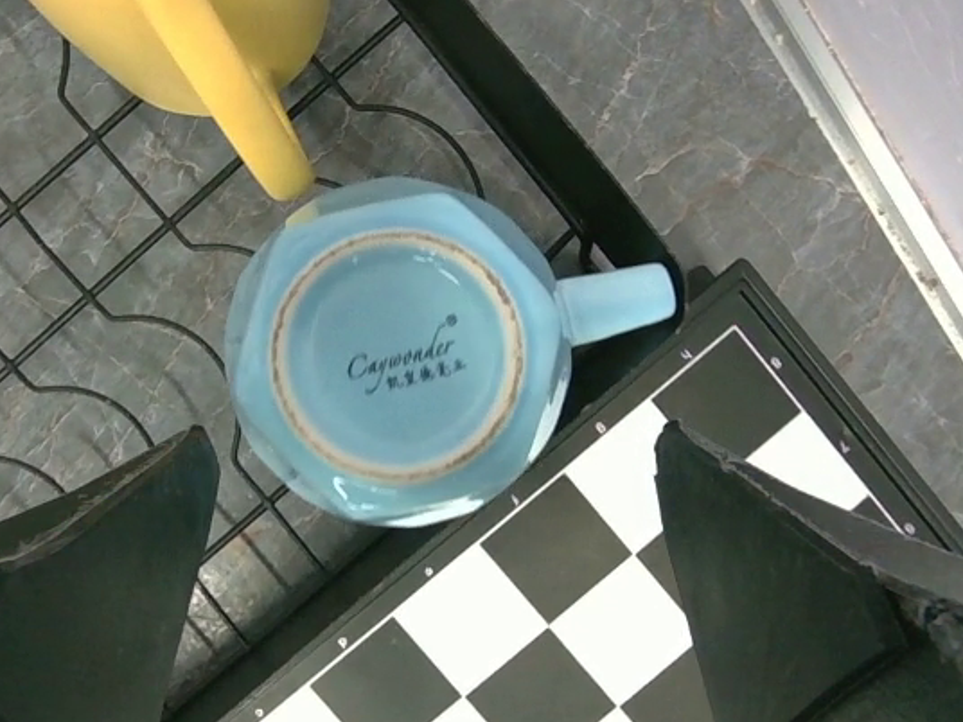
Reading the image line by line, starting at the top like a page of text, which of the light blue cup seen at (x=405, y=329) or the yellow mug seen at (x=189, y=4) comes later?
The light blue cup.
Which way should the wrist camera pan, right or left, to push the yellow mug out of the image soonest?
Right.
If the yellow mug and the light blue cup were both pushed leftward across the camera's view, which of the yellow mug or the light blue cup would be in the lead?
The yellow mug.
